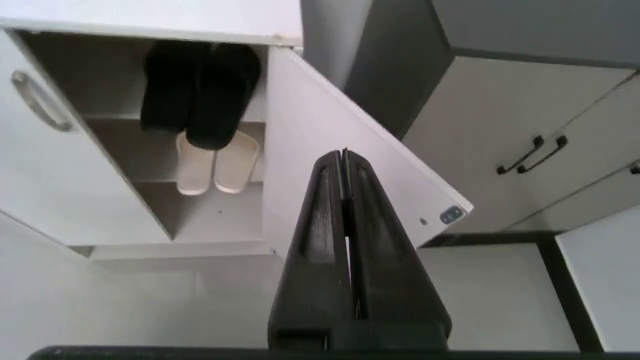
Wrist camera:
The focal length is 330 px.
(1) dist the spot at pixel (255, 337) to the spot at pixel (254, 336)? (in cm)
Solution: 0.4 centimetres.
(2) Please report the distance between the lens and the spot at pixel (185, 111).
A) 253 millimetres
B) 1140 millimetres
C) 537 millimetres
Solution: C
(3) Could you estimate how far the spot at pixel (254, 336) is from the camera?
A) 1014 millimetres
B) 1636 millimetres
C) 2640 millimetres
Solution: A
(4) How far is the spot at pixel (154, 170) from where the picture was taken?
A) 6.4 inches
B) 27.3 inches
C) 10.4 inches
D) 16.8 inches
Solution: B
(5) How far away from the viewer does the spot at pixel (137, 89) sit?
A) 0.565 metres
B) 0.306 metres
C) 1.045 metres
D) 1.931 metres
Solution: A
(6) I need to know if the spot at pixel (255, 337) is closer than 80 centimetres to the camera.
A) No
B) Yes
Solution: A
